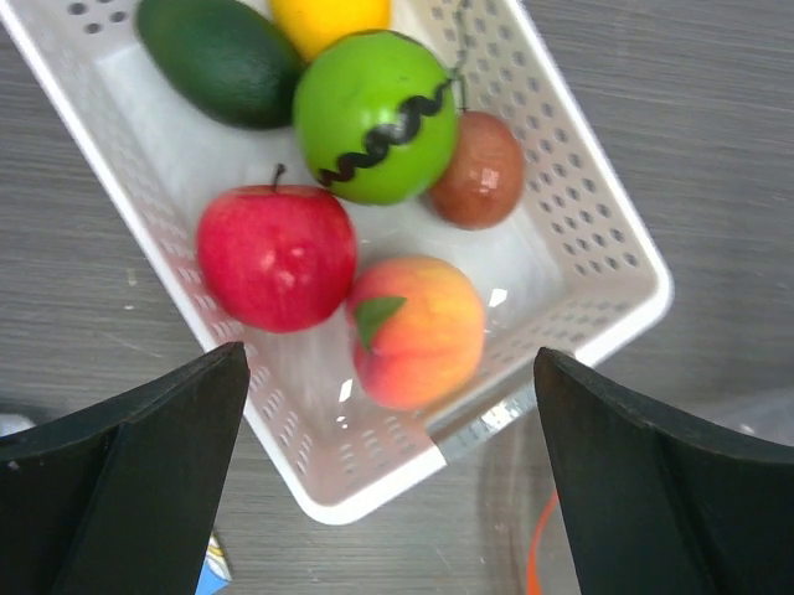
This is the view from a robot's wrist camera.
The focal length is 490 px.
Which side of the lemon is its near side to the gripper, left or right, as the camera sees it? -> Right.
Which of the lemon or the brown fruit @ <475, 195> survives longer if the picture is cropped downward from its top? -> The brown fruit.
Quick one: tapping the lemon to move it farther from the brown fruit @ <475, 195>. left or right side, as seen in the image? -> Right.
